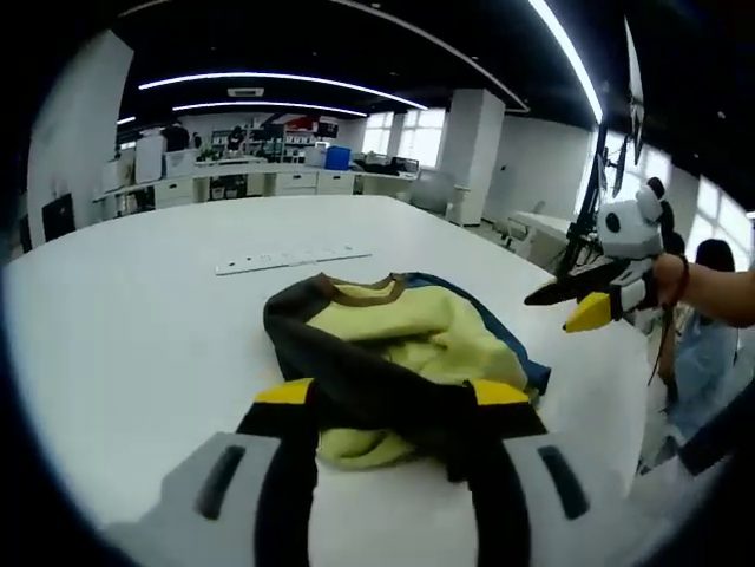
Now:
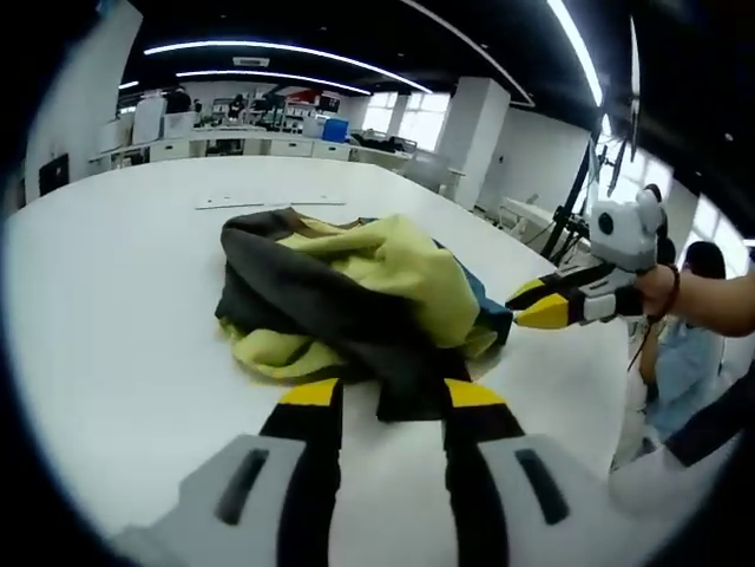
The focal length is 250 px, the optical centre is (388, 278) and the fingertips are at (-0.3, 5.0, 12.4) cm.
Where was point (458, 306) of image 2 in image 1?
[508, 375]
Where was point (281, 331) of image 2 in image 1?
[357, 428]
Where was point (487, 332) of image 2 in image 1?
[531, 390]
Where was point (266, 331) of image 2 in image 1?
[345, 430]
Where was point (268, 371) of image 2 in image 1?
[349, 462]
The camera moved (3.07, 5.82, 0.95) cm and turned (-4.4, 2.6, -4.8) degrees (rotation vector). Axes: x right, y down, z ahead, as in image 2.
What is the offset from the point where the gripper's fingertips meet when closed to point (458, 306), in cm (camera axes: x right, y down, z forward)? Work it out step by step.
In image 1: (508, 375)
Lens distortion: too large to triangulate
Estimated depth ≈ 14.9 cm
Right of the camera = (x - centre x) · depth / focal length = (458 - 388) · 14.9 / 250 = 4.2 cm
Down from the camera = (y - centre y) · depth / focal length = (306 - 278) · 14.9 / 250 = 1.7 cm
Offset = (right, down, depth) - fingertips = (4.2, 1.7, 14.9) - (-0.3, 5.0, 12.4) = (4.5, -3.3, 2.5) cm
If I closed now, would that point be between the fingertips? no
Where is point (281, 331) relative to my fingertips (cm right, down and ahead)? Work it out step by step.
In image 1: (357, 428)
Lens distortion: too large to triangulate
Estimated depth ≈ 15.1 cm
Right of the camera ≈ -7.0 cm
Down from the camera ≈ 3.5 cm
Offset = (right, down, depth) - fingertips = (-7.0, 3.5, 15.1) - (-0.3, 5.0, 12.4) = (-6.7, -1.5, 2.7) cm
If I closed now, would that point be between the fingertips? no
